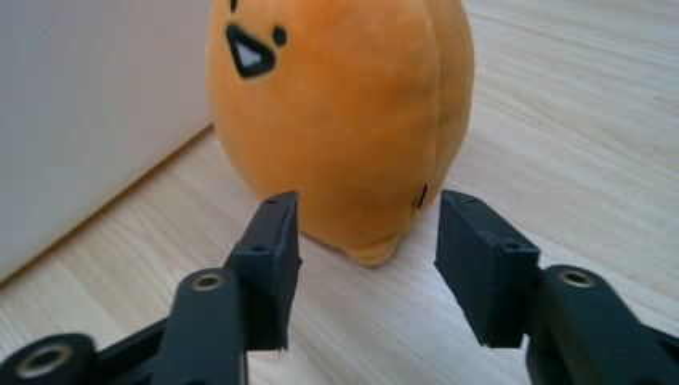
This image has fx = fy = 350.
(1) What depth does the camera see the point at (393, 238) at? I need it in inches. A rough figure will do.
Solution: 6 inches
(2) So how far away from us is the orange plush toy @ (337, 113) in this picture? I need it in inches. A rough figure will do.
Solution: 4 inches
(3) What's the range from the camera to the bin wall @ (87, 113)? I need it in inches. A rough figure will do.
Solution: 7 inches
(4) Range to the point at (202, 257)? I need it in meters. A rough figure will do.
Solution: 0.19 meters
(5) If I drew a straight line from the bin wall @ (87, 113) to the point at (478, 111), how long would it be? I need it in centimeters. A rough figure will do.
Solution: 24 centimeters
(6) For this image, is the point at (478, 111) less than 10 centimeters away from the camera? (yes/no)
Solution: no
